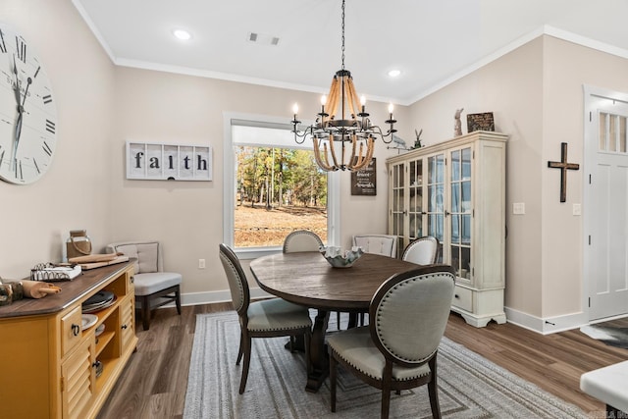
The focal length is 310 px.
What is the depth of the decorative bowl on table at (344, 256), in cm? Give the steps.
Edge pixels: (319, 251), (363, 252)
Real size ≈ 33.6 cm
Apparent size = √((363 - 319)² + (252 - 251)²) = 44 px
Distance from the camera = focal length × real size / apparent size = 310 × 33.6 / 44 = 236.7 cm
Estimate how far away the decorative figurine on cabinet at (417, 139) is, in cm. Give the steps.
Edge pixels: (420, 129), (416, 148)
Real size ≈ 27.8 cm
Apparent size = √((420 - 416)² + (148 - 129)²) = 19 px
Distance from the camera = focal length × real size / apparent size = 310 × 27.8 / 19 = 453.6 cm
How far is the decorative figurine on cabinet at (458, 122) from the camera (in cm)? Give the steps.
Edge pixels: (459, 108), (457, 136)
Real size ≈ 31.8 cm
Apparent size = √((459 - 457)² + (136 - 108)²) = 28 px
Distance from the camera = focal length × real size / apparent size = 310 × 31.8 / 28 = 352.1 cm
